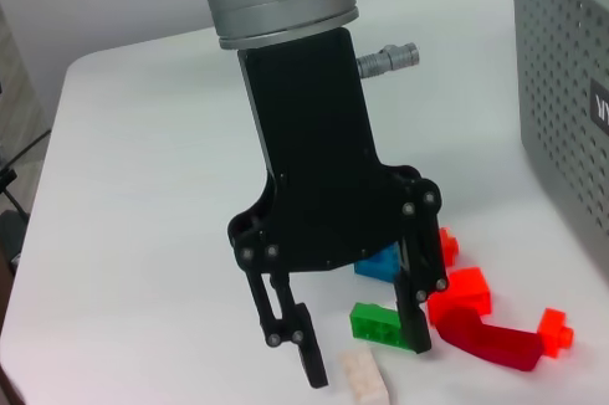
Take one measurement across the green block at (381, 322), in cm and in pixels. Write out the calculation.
Real size ≈ 1.7 cm
Edges: (377, 342), (385, 308)
Size in the image = √((385 − 377)² + (342 − 308)²) = 35 px
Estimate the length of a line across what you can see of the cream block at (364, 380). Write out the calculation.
Real size ≈ 1.6 cm
Edges: (349, 387), (380, 374)
Size in the image = √((380 − 349)² + (387 − 374)²) = 34 px
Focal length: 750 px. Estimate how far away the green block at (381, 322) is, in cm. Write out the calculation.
Distance = focal length × real size / size in the image = 750 × 1.7 / 35 = 36.4 cm
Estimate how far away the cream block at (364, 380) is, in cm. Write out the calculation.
Distance = focal length × real size / size in the image = 750 × 1.6 / 34 = 35.3 cm
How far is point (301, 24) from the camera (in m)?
0.267
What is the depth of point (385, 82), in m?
0.596
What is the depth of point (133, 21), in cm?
76.8
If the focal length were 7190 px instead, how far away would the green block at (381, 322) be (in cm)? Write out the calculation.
Distance = focal length × real size / size in the image = 7190 × 1.7 / 35 = 349.2 cm
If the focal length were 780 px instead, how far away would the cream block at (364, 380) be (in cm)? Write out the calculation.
Distance = focal length × real size / size in the image = 780 × 1.6 / 34 = 36.7 cm
